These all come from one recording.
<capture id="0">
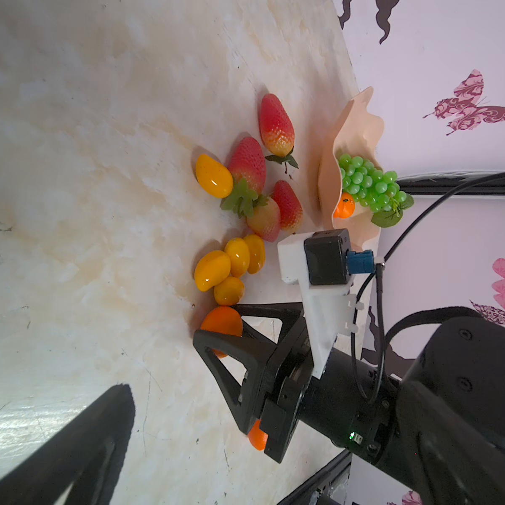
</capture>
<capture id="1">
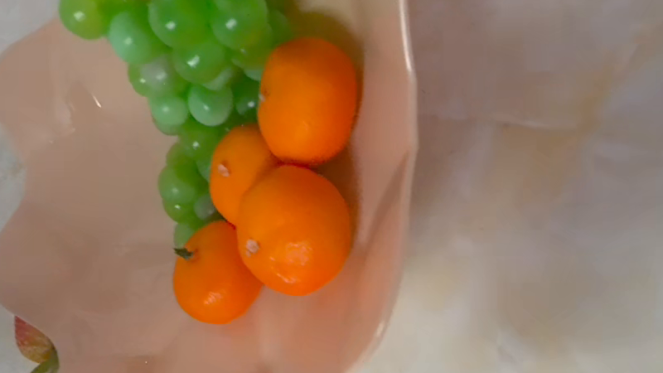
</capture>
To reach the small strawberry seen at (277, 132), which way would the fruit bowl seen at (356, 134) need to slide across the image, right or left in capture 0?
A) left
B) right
A)
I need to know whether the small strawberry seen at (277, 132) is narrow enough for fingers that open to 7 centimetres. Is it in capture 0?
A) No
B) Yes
B)
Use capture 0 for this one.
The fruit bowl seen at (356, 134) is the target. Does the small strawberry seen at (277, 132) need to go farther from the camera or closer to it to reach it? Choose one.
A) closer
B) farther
B)
